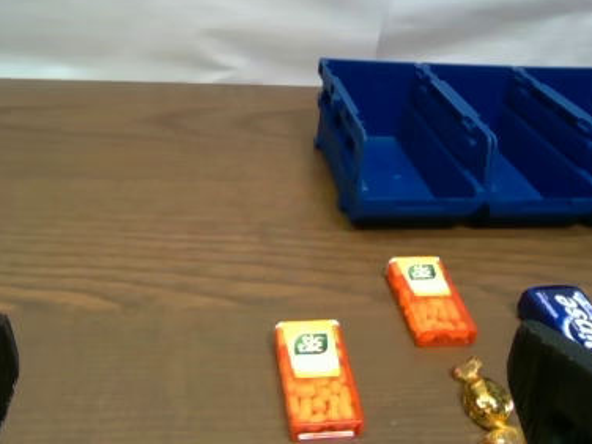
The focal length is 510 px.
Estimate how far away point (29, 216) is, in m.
0.392
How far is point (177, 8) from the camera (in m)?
0.557
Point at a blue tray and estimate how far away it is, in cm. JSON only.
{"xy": [454, 142], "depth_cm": 40.8}
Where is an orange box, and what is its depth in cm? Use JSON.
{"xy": [317, 378], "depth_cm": 27.6}
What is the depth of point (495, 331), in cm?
32.5
